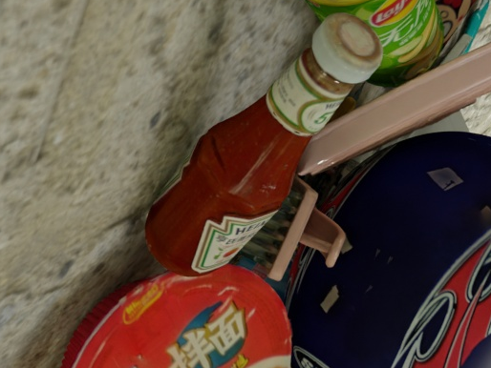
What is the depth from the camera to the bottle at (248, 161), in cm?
49.0
